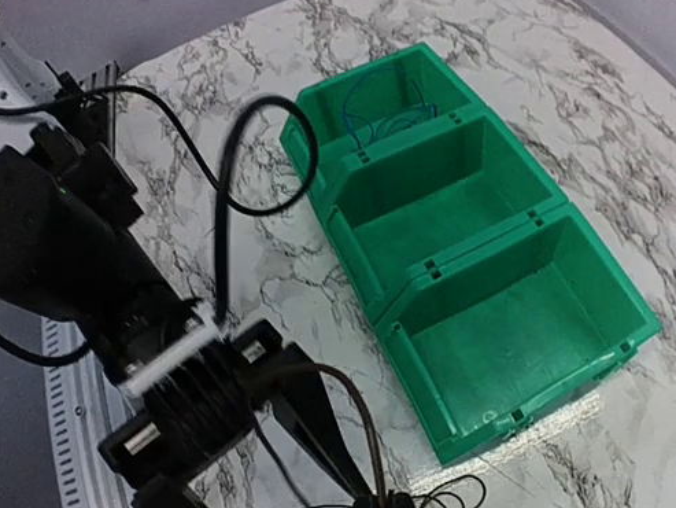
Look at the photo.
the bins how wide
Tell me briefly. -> Probably around 18.3 cm.
